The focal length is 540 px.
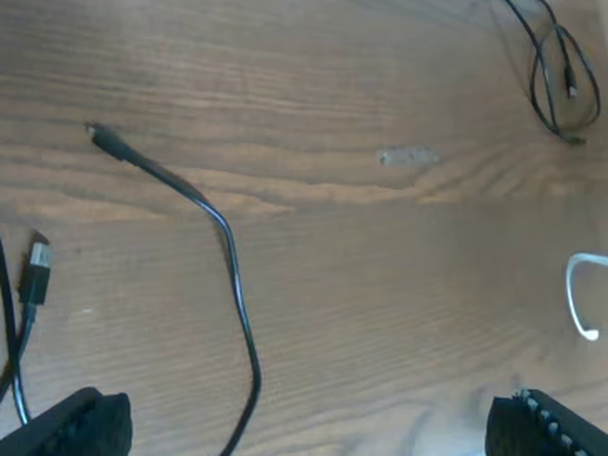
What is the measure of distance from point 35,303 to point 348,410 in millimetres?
237

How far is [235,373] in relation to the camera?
0.365 m

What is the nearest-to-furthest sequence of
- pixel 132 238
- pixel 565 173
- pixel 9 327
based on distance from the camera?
pixel 9 327, pixel 132 238, pixel 565 173

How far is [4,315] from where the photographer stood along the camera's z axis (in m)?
0.292

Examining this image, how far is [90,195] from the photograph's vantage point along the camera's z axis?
330mm

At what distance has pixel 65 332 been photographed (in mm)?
308

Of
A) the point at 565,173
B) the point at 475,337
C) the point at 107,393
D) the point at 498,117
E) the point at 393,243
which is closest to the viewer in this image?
the point at 107,393

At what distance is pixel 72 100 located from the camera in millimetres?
333

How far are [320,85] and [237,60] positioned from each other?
0.079m

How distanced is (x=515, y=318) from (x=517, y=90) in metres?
0.272

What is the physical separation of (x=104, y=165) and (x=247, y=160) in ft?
0.340

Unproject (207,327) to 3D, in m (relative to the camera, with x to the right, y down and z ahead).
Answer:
(-0.064, 0.065, 0.359)

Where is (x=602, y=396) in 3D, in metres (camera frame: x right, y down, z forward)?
(0.355, 0.201, 0.633)

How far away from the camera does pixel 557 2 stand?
741mm

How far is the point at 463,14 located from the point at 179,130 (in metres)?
0.388

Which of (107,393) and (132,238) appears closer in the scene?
(107,393)

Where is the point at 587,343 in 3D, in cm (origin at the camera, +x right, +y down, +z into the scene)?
(33.6, 13.8, 63.4)

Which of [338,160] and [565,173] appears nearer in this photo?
[338,160]

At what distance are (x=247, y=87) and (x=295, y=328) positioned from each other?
0.185 metres

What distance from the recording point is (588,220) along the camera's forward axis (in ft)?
2.251

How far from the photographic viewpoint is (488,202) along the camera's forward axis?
0.566 meters

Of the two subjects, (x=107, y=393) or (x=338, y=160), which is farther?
(x=338, y=160)

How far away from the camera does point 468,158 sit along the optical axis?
22.00 inches
